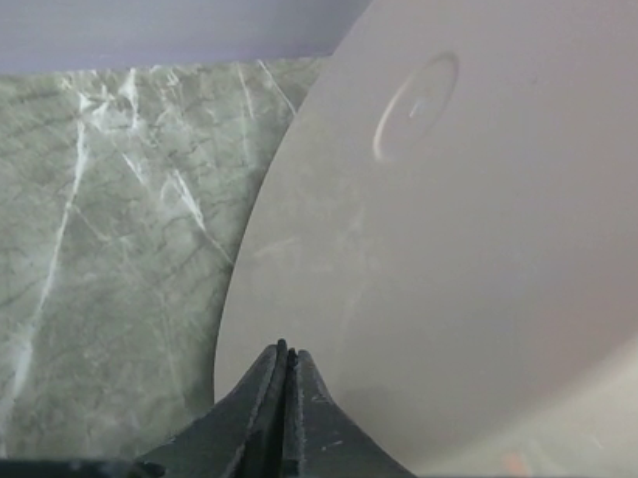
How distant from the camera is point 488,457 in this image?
10.3cm

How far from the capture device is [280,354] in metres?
0.136

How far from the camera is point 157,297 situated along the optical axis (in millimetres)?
258

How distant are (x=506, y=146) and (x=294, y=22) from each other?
25.7 centimetres

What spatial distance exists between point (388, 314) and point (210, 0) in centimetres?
22.3

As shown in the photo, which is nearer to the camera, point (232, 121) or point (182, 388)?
point (182, 388)

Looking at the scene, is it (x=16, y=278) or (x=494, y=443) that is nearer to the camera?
(x=494, y=443)

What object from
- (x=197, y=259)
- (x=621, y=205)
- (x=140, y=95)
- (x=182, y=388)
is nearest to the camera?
(x=621, y=205)

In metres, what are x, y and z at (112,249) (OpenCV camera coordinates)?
(-0.087, 0.004, 0.255)

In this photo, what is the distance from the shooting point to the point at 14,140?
0.250 meters

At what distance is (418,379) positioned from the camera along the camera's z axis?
125 millimetres

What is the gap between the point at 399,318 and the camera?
140 millimetres

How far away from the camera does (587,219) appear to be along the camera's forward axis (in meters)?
0.106

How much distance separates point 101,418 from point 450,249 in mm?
155

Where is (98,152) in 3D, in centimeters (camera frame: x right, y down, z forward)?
(-9.8, -3.8, 27.1)

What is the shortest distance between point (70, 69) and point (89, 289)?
10.7 cm

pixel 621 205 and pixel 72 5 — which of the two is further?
pixel 72 5

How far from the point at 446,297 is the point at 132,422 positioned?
0.151m

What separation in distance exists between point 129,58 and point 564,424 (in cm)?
27.4

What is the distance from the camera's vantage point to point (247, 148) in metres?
0.327

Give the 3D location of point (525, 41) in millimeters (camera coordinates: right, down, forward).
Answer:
(48, -46, 145)

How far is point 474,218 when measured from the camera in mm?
132

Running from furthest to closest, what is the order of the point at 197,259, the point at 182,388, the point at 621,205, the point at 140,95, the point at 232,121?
the point at 232,121 → the point at 140,95 → the point at 197,259 → the point at 182,388 → the point at 621,205
